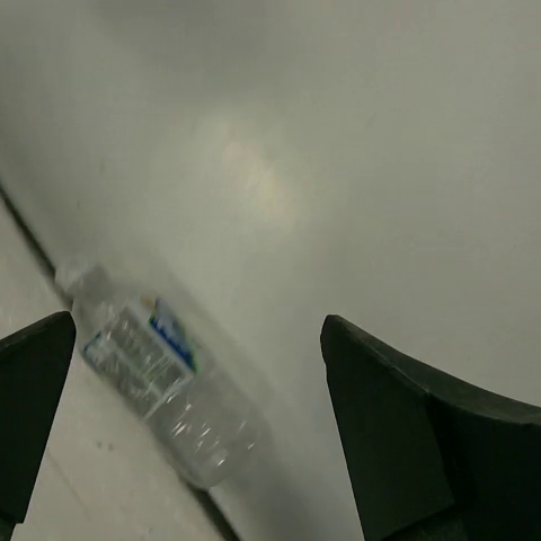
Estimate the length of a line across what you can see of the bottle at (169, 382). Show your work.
Actual size ≈ 21.5 cm
Edge pixels: (72, 267), (240, 466)
Size in pixels = √((240 - 72)² + (466 - 267)²) = 260 px
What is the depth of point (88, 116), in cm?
38.6
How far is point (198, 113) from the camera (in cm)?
37.0
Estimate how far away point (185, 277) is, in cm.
37.2
